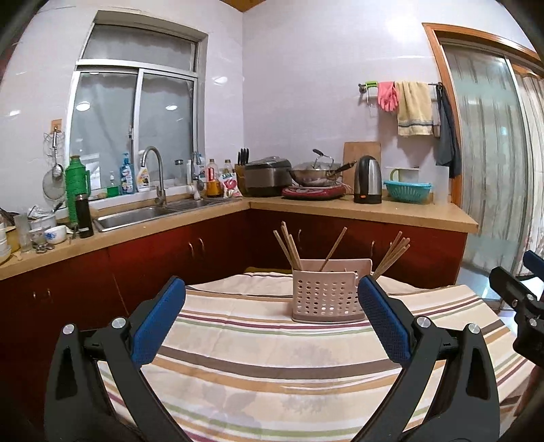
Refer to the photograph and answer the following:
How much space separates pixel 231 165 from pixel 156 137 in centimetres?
64.6

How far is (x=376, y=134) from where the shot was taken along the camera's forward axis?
116.7cm

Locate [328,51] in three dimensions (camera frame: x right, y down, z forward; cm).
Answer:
(42.6, -128.7, 117.9)

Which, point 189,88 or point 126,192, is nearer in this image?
point 126,192

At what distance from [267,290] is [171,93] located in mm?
1687

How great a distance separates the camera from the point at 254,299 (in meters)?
0.571

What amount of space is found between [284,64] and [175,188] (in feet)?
4.438

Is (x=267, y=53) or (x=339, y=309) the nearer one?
(x=339, y=309)

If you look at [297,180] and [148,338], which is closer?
[148,338]

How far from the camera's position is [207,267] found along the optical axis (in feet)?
3.192

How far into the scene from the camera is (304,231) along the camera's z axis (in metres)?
0.996

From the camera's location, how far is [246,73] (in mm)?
1678

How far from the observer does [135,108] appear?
43.51 inches

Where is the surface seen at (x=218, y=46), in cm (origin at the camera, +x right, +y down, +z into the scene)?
(-50.5, -162.2, 141.4)

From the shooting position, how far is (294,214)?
3.321 feet

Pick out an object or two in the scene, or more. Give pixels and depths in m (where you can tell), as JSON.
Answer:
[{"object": "steel sink", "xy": [136, 216]}, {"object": "L-shaped counter", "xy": [367, 211], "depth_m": 0.786}, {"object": "utensil holder", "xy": [326, 292], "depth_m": 0.430}, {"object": "striped cloth", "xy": [272, 357], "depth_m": 0.358}]

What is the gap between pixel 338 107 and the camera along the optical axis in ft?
4.192

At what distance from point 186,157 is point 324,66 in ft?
4.334
